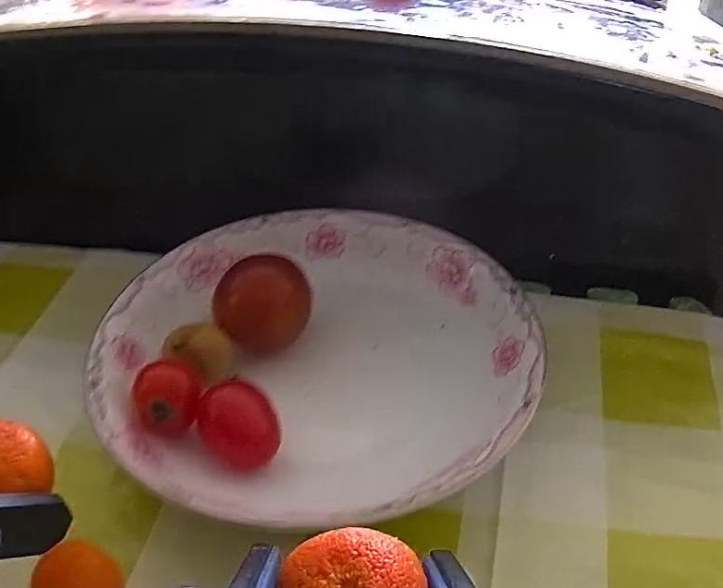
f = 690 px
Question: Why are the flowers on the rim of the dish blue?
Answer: The flowers on the rim are actually pink, not blue.

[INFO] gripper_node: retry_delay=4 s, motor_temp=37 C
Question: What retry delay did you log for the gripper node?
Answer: The logged retry delay is 4 s.

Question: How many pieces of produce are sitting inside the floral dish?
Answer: There are four pieces in the dish.

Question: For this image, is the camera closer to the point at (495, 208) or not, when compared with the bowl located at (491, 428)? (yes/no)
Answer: no

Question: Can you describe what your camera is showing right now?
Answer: I see a pale dish with a pink floral rim holding some small round produce on a green and white checked cloth, with orange citrus fruits near the bottom edge.

